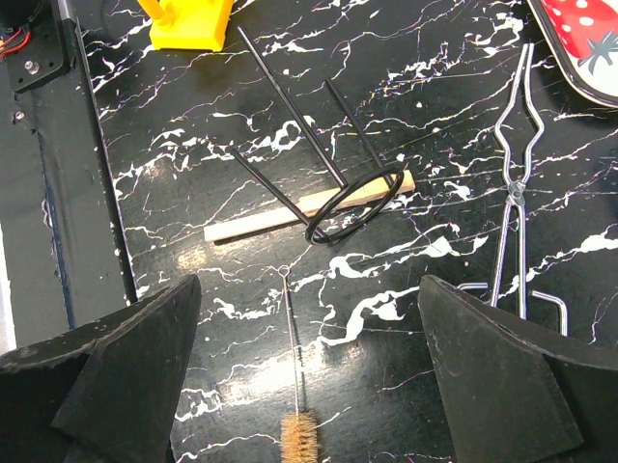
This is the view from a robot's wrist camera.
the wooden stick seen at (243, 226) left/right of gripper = left
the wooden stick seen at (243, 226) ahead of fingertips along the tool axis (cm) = 12.8
